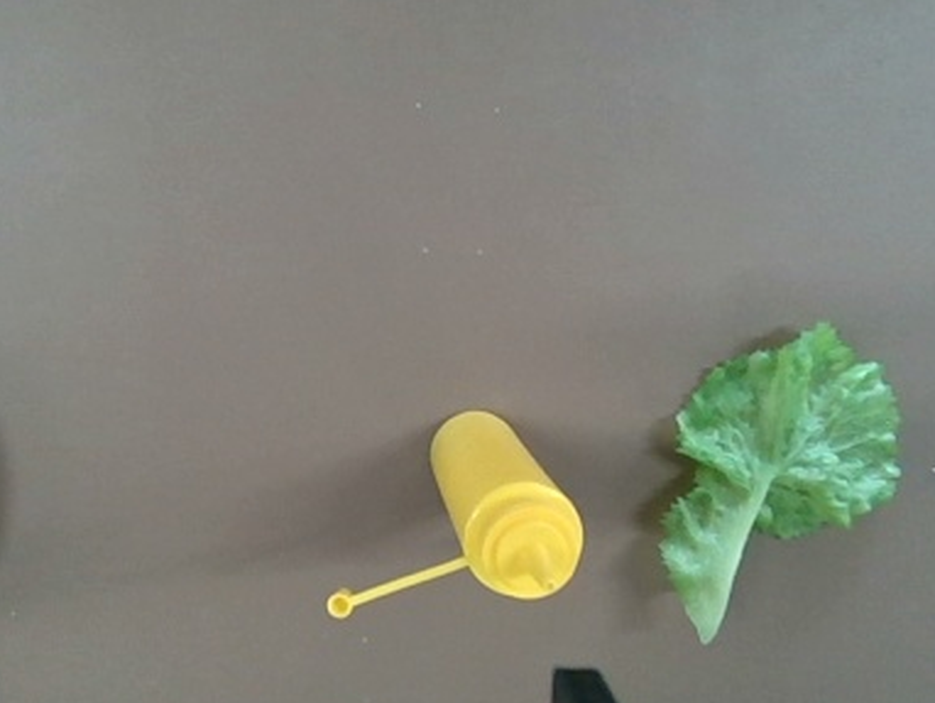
Going by the picture, should the green lettuce leaf be shifted right or left to make it less off-centre?
=> left
Which way, left or right in the camera's view, would the green lettuce leaf move if kicked on the side turned away from the yellow squeeze bottle seen at <507, 505>?
=> left
